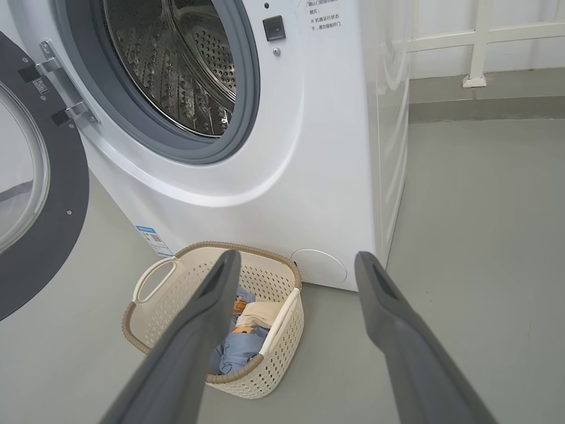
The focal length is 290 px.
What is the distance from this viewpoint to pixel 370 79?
0.29m

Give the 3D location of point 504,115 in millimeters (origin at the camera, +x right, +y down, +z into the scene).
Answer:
(667, -289, 848)

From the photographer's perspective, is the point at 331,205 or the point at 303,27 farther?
the point at 331,205

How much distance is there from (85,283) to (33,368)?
0.717 ft

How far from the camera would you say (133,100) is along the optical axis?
494 millimetres

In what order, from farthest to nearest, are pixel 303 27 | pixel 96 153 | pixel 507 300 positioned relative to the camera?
pixel 96 153 > pixel 507 300 > pixel 303 27

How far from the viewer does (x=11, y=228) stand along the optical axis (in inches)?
17.20

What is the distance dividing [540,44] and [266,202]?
106.1 cm

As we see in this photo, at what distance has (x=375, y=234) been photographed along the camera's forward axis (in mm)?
408

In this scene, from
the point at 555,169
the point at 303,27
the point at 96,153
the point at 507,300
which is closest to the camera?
the point at 303,27

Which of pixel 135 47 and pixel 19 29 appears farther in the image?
pixel 135 47

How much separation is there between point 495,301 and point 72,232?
28.01 inches

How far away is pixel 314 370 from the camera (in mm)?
444

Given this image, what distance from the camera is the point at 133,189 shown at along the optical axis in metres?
0.57

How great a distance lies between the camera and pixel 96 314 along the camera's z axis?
658 mm

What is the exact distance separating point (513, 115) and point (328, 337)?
2.839 ft

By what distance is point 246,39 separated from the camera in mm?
311

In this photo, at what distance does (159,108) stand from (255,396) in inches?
19.06

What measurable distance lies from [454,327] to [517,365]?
0.09m

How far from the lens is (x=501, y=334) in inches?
16.22

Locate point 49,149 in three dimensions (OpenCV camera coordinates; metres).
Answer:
(-0.363, -0.098, 0.454)

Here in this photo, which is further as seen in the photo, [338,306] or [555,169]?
[555,169]

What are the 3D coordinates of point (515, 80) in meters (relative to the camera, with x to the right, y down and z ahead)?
(0.728, -0.411, 0.875)
